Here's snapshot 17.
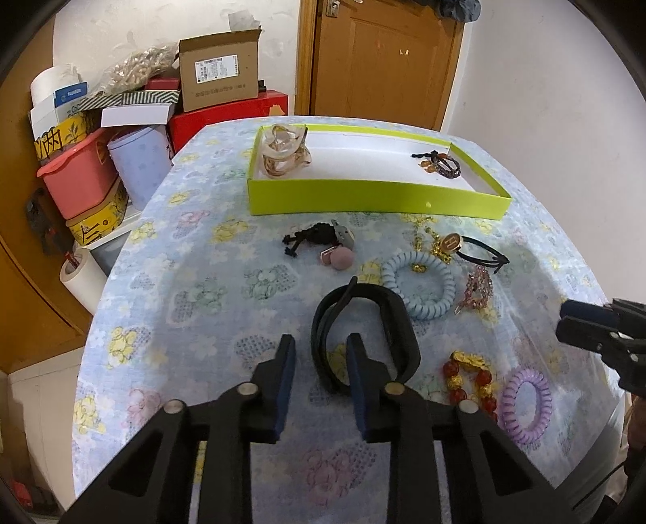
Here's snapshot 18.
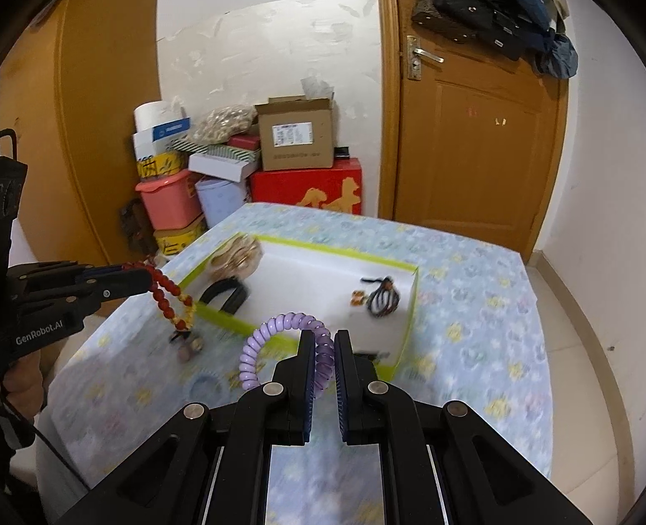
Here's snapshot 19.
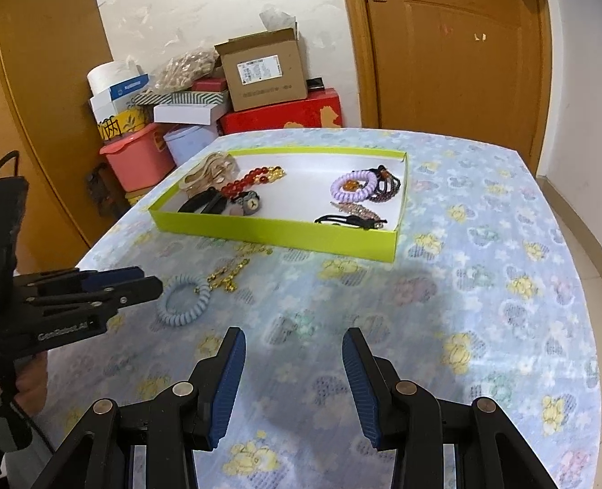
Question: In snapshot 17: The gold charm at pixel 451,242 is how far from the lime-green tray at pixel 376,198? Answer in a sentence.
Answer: The vector from the lime-green tray at pixel 376,198 to the gold charm at pixel 451,242 has a length of 7.2 centimetres.

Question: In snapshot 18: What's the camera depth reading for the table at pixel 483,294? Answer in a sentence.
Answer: The table at pixel 483,294 has a depth from the camera of 30.4 centimetres.

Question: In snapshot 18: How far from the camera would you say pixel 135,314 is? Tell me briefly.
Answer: Pixel 135,314 sits 29.7 centimetres from the camera.

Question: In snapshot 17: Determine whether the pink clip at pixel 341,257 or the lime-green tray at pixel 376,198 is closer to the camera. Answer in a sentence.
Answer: Between the pink clip at pixel 341,257 and the lime-green tray at pixel 376,198, the lens is nearest to the pink clip.

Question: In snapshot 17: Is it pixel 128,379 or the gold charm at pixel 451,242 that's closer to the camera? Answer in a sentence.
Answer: Between pixel 128,379 and the gold charm at pixel 451,242, the lens is nearest to pixel 128,379.

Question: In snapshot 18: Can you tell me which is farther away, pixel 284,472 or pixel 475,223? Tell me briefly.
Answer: For pixel 284,472 versus pixel 475,223, the deeper object is pixel 475,223.

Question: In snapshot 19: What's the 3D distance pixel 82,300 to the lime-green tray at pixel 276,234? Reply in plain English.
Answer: Straight-line distance, pixel 82,300 to the lime-green tray at pixel 276,234: 16.6 centimetres.

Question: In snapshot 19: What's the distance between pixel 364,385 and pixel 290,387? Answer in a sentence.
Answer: The segment joining pixel 364,385 and pixel 290,387 has a length of 9.1 centimetres.

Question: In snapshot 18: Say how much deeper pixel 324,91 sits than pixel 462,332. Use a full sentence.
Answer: The distance from the camera to pixel 324,91 minus the distance to pixel 462,332 comes out to 42.4 centimetres.

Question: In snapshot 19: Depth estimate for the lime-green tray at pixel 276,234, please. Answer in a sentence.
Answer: The distance from the camera to the lime-green tray at pixel 276,234 is 24.3 centimetres.

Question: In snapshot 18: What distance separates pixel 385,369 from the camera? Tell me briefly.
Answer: Pixel 385,369 appears at a camera distance of 20.3 centimetres.

